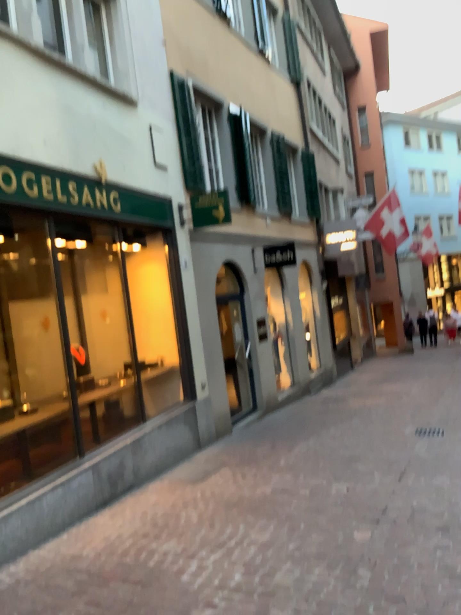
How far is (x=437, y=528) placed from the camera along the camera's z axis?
11.7ft

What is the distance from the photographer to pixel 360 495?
170 inches

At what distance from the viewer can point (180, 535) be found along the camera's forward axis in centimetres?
383

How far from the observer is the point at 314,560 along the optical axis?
3.23 metres

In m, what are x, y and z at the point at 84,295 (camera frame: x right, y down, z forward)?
(-1.40, -0.05, 4.96)

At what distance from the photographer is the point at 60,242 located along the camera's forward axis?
470 cm

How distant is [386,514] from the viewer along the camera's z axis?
3883mm

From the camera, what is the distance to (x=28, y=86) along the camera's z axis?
4262mm

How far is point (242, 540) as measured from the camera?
11.9 feet

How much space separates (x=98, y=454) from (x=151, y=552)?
4.55 ft

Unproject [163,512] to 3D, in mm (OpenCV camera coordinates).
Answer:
(-563, 1795, 4371)

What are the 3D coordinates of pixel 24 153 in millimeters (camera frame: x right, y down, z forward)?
(-1683, -1204, 4207)

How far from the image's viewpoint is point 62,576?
132 inches

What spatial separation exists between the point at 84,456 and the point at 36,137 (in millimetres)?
2851
